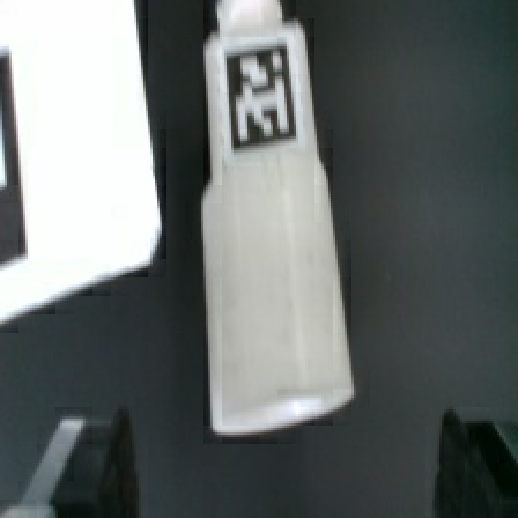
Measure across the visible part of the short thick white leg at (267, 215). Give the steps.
Actual span ≈ 3.9 cm
Edge pixels: (201, 219), (330, 213)
Apparent span = √((330 - 201)² + (219 - 213)²) = 129 px
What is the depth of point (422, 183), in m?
0.151
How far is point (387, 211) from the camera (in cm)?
14.9
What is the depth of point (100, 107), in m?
0.145
